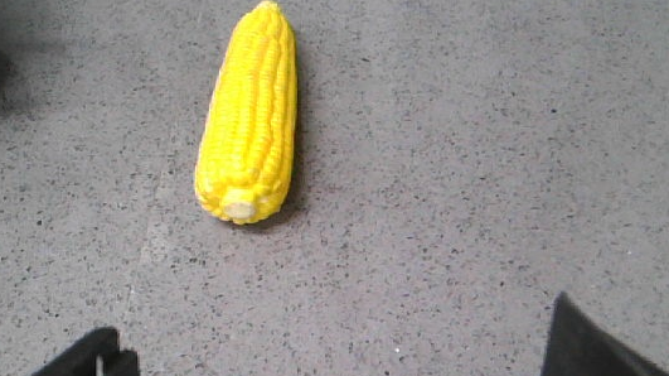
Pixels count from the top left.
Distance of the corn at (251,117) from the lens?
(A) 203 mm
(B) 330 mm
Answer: B
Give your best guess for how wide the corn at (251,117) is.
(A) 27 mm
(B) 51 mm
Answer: B
